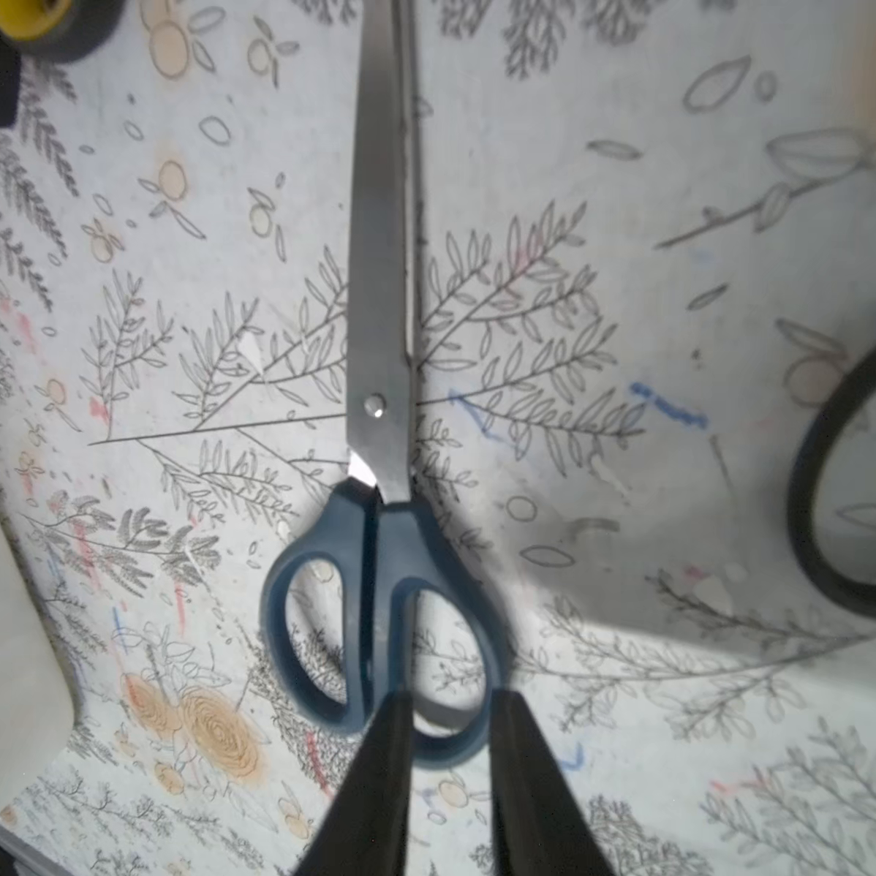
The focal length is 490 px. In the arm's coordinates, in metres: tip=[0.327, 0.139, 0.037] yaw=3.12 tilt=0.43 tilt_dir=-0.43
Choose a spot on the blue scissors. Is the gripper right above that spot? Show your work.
Blue scissors: pixel (376, 534)
Spot straight below the gripper: (486, 653)
Offset right in the image ~ -0.028 m
Offset up in the image ~ 0.023 m
Image right, in the arm's axes = (cos(yaw), sin(yaw)) = (cos(3.12), sin(3.12)) = (-1.000, 0.022)
Image up, in the arm's axes = (-sin(yaw), cos(yaw)) = (-0.022, -1.000)
Move = offset right * image right + offset up * image up = -0.028 * (-1.000, 0.022) + 0.023 * (-0.022, -1.000) = (0.027, -0.024) m
Target = tip + move = (0.327, 0.139) + (0.027, -0.024) = (0.354, 0.115) m
Length of the move = sqrt(0.027**2 + (-0.024)**2) = 0.036 m
Lined up (within 0.02 m)? 0.036 >= 0.02, so no
